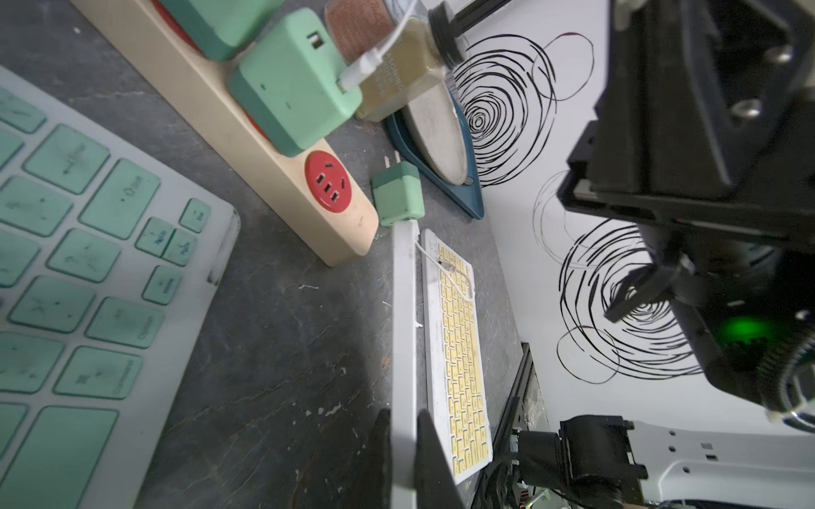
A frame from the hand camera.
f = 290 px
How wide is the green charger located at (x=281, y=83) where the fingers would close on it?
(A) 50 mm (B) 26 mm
A
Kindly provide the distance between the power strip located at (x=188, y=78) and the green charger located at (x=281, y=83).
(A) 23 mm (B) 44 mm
B
